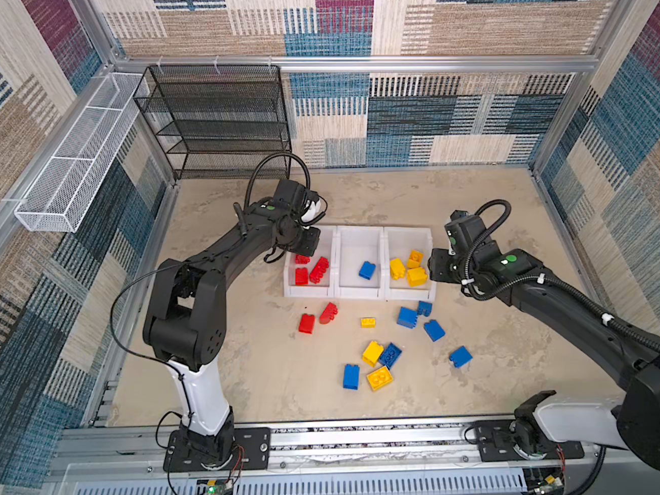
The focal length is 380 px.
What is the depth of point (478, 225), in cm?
65.3
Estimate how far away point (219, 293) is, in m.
0.503
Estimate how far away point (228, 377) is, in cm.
83.9
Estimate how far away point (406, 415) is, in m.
0.787
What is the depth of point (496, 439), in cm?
74.7
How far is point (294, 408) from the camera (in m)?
0.797
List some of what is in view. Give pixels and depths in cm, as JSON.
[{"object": "blue lego in bin", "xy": [367, 270], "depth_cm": 99.5}, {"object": "blue lego brick", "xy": [424, 308], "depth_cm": 90.9}, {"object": "red lego brick upright", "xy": [307, 323], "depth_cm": 92.2}, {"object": "blue lego brick", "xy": [434, 332], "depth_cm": 89.3}, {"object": "yellow lego brick", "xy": [374, 350], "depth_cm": 84.5}, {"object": "red curved lego brick", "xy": [329, 312], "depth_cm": 90.4}]
